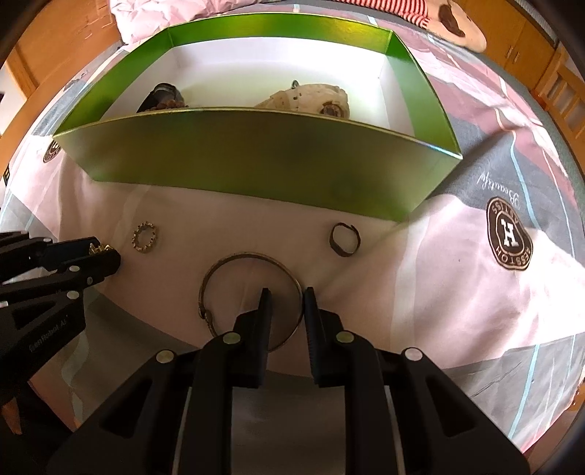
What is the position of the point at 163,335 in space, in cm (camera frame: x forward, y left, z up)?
(11.5, 7.8, -6.1)

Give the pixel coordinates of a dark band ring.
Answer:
[344,239]

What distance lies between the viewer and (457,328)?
4.57 inches

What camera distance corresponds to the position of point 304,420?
0.325ft

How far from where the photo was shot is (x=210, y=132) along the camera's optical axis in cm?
9.4

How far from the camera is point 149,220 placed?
0.14 meters

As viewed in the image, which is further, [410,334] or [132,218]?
[132,218]

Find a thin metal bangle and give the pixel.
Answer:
(252, 296)

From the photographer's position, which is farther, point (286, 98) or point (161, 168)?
point (286, 98)

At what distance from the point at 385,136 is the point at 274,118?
0.150 feet

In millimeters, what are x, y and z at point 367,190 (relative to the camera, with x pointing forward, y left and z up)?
(118, -43, 26)

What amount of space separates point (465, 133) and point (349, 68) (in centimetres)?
16.1

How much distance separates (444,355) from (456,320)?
0.03 meters

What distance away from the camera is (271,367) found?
0.366 ft

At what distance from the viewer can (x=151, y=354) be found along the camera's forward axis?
0.11m

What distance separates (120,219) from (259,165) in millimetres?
123

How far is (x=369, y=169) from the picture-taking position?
101mm

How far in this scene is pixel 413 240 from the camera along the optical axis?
0.14 m
